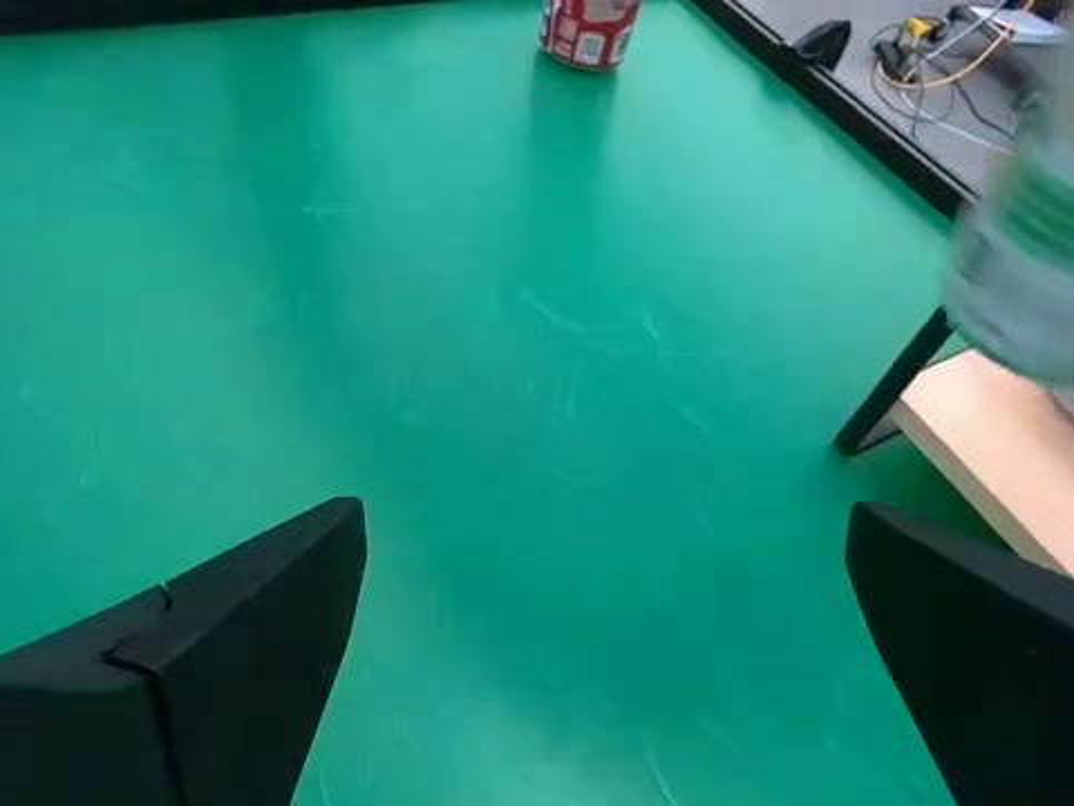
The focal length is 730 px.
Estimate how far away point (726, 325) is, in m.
0.39
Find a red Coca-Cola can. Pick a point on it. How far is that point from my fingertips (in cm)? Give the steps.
Where the fingertips would meet: at (615, 532), depth: about 10.9 cm
Red Coca-Cola can: at (596, 32), depth: about 49.7 cm
Forward = object depth - fingertip depth = 49.7 - 10.9 = 38.8 cm
Right of the fingertips: about 2.4 cm
Down from the fingertips: about -27.7 cm
Distance = sqrt(forward^2 + right^2 + down^2) = sqrt(38.8^2 + 2.4^2 + (-27.7)^2) = 47.7 cm
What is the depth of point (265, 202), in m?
0.38
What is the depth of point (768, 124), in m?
0.54
